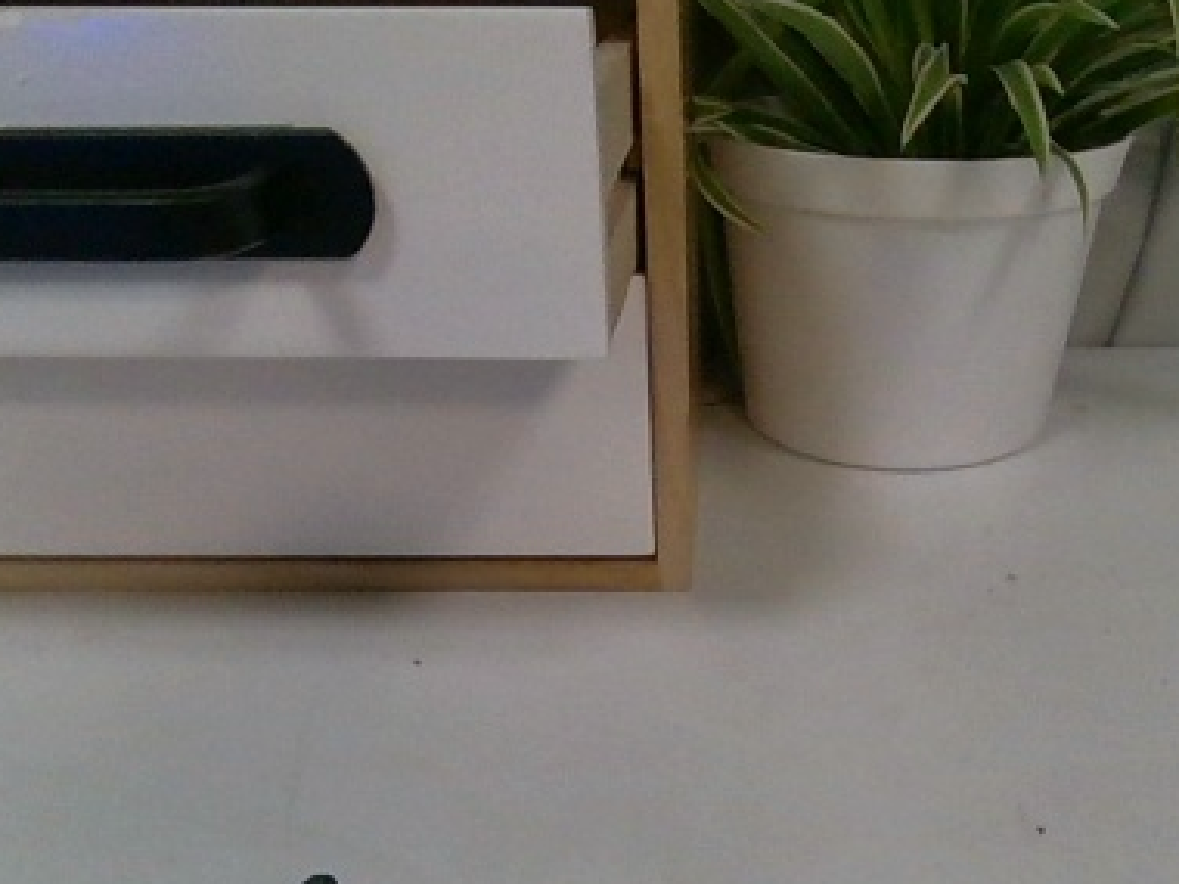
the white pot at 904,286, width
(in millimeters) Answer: approx. 141mm
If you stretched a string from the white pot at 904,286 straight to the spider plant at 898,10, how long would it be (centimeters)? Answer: approx. 10.1cm
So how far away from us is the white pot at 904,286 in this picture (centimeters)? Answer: approx. 48.5cm
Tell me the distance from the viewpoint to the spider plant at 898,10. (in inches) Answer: approx. 18.2in
